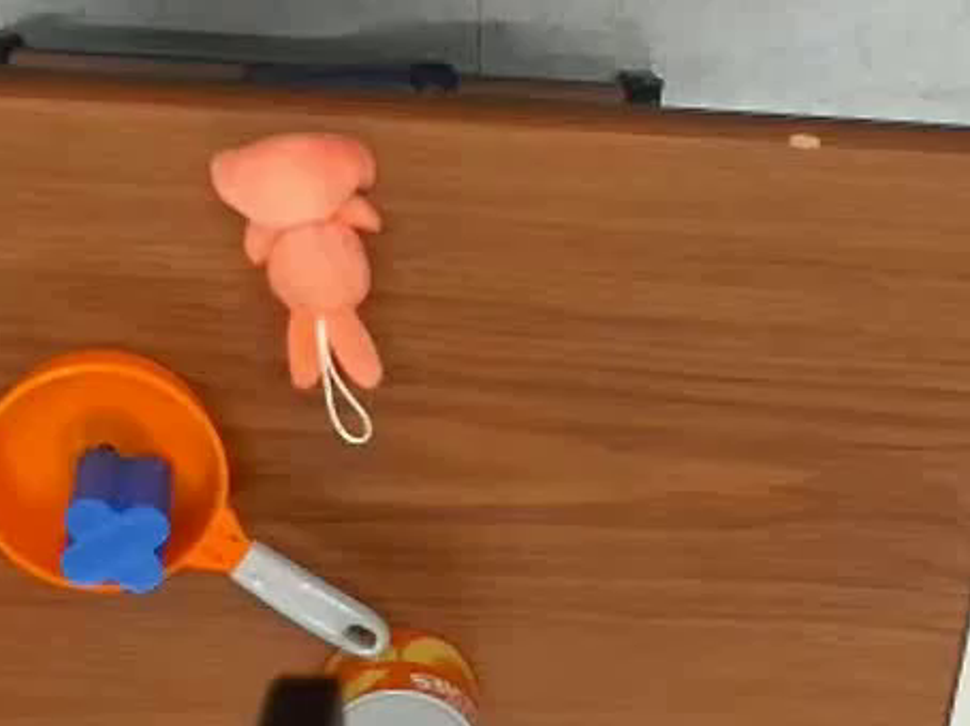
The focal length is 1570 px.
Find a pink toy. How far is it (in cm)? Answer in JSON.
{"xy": [291, 178], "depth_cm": 51.3}
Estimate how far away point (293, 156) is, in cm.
51.3
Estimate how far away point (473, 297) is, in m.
0.557
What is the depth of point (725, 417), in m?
0.578
